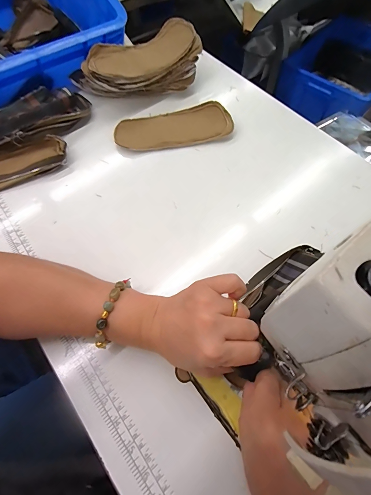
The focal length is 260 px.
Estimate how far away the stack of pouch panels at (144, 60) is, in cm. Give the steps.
Edges: (73, 83), (201, 40)
Real span ≈ 24.9 cm
Span in pixels = √((201 − 73)² + (83 − 40)²) = 135 px
Distance = focal length × real span / span in pixels = 260 × 24.9 / 135 = 48.0 cm
